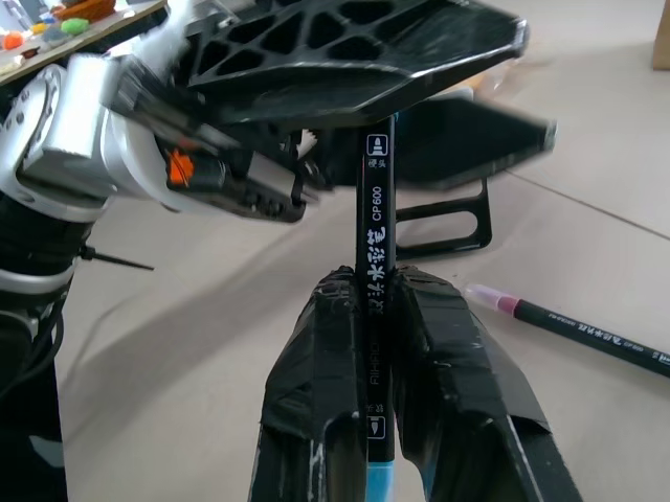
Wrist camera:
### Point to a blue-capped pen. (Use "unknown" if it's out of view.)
(376, 272)

